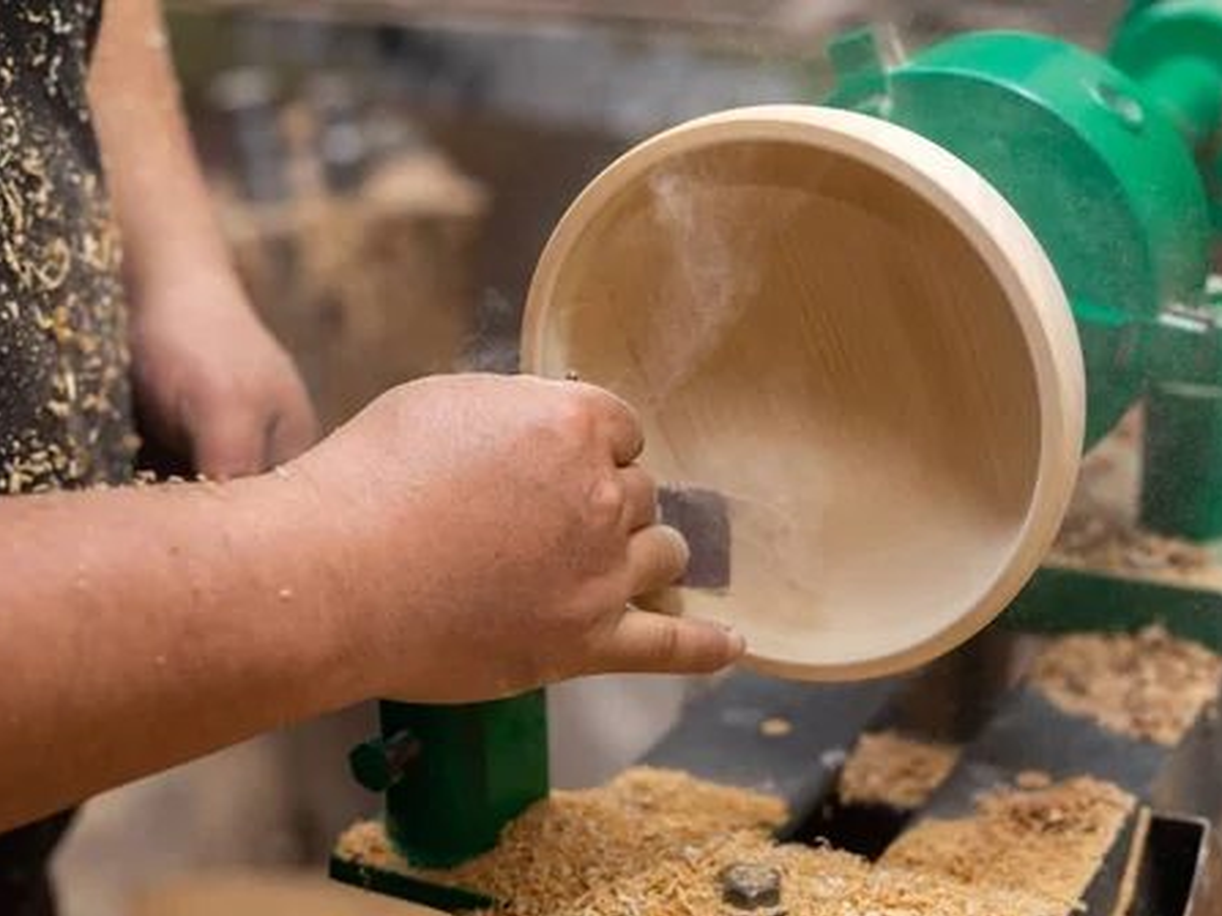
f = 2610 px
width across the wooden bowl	230 millimeters
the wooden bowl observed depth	1044 millimeters
